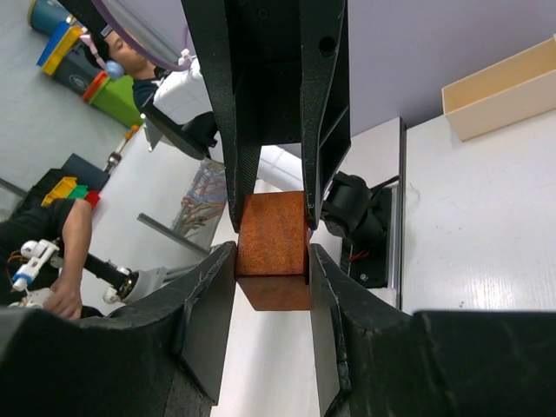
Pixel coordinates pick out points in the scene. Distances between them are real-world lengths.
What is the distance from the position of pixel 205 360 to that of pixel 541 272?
0.459m

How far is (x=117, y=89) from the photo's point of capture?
2.483 m

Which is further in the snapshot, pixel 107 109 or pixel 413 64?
pixel 107 109

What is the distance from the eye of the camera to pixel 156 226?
6.698ft

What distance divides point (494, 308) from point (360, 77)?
19.55 inches

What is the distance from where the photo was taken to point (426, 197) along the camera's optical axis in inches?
23.12

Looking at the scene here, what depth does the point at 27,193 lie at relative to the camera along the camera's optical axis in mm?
1929

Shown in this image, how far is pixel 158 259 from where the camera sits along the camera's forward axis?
7.518 feet

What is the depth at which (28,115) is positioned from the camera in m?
2.257

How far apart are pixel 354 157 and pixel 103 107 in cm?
246.3

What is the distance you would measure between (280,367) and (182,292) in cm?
58.4

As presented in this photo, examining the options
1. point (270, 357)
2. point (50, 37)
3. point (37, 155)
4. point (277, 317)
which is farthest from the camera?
point (50, 37)

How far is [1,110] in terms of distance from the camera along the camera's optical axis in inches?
85.05

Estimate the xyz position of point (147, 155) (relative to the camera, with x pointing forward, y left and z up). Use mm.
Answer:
(2502, 1013, 373)

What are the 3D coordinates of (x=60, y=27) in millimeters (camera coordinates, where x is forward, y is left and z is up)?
(2288, 1523, 1215)

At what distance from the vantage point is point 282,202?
0.503ft

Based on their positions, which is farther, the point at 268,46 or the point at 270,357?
the point at 270,357
